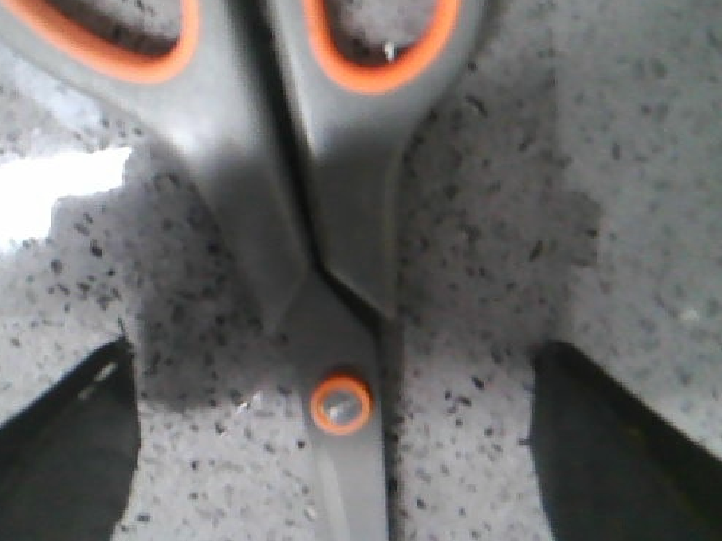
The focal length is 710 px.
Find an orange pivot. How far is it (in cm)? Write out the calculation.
Position in the image: (342, 403)
Edges: (319, 383), (363, 426)
Apparent span = √((363 - 319)² + (426 - 383)²) = 62 px
Physical span ≈ 1.1 cm
Distance from the camera = focal length · physical span / apparent span = 710 · 1.1 / 62 = 12.6 cm
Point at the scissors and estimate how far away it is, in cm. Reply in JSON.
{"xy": [297, 157], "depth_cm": 11.5}
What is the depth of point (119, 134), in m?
0.120
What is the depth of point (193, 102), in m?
0.108
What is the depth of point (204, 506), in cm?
14.0
